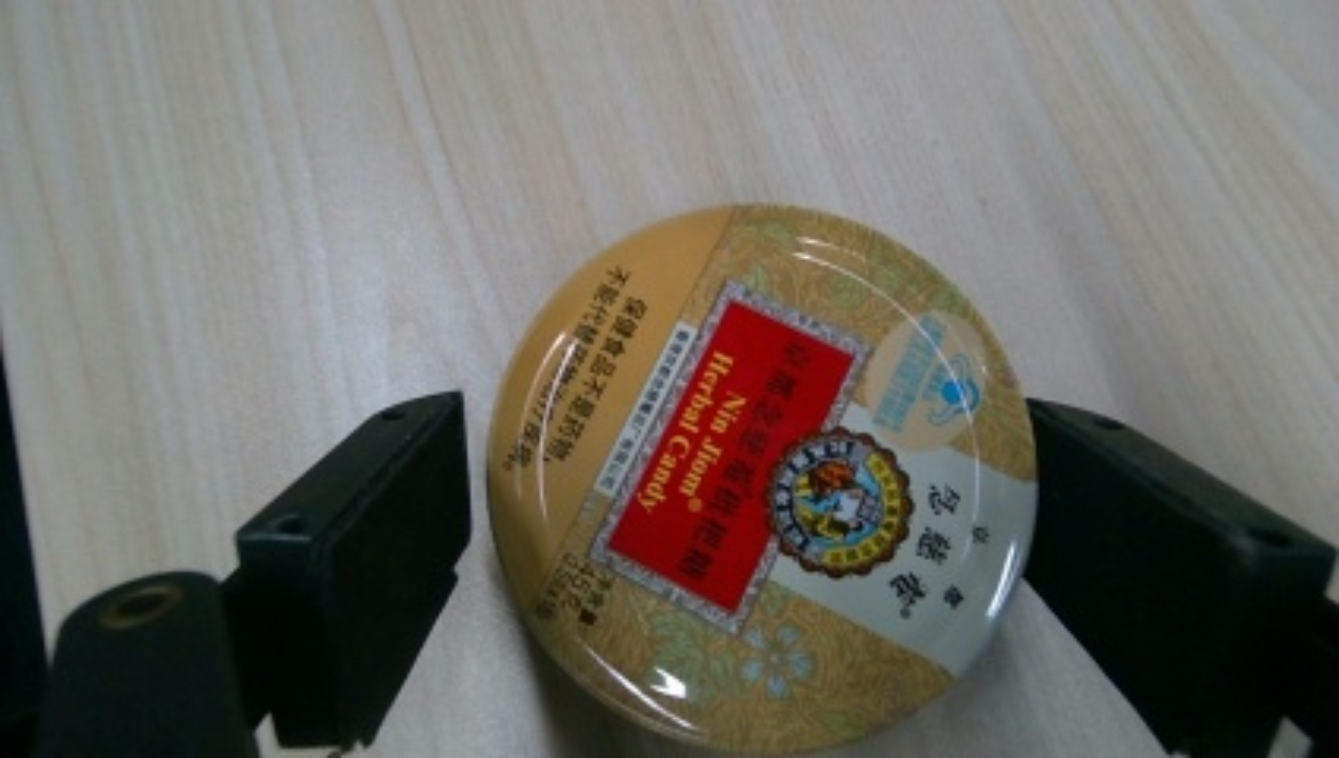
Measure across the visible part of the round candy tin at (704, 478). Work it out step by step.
Physical size ≈ 6.9 cm
Opposite edges: (487, 478), (1034, 478)
Apparent size = 1034 − 487 = 547 px
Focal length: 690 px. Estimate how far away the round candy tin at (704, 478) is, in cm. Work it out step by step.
Distance from the camera = focal length × physical size ÷ apparent size = 690 × 6.9 ÷ 547 = 8.7 cm
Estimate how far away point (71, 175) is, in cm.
12.7
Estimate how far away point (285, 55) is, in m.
0.130
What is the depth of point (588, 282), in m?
0.093
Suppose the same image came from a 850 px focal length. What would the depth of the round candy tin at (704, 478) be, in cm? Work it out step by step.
Distance from the camera = focal length × physical size ÷ apparent size = 850 × 6.9 ÷ 547 = 10.7 cm
